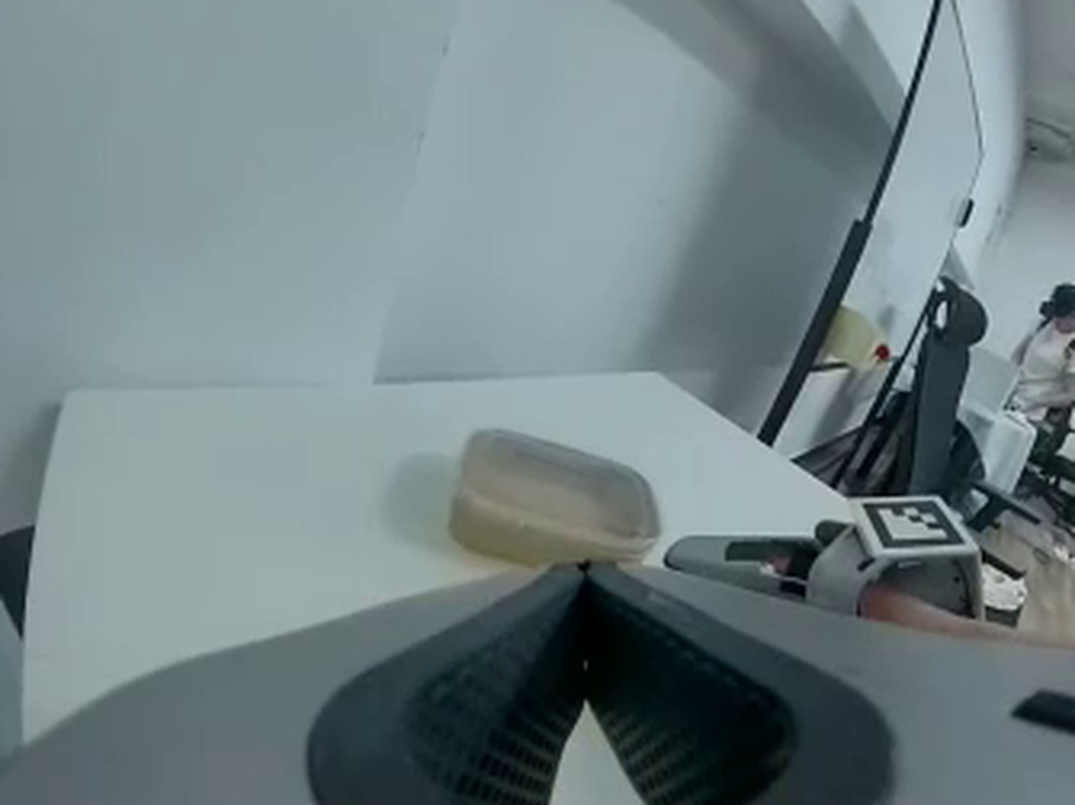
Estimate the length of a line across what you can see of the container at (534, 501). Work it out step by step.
Physical size ~ 15.3 cm
Opposite edges: (458, 482), (658, 532)
Size in the image = sqrt((658 - 458)**2 + (532 - 482)**2) = 206 px
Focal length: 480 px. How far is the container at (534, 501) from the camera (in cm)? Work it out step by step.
Distance = focal length * physical size / size in the image = 480 * 15.3 / 206 = 35.7 cm
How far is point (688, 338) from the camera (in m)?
1.21
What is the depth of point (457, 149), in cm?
63.5
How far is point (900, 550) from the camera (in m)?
0.22
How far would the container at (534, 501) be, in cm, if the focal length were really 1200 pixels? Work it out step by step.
Distance = focal length * physical size / size in the image = 1200 * 15.3 / 206 = 89.1 cm
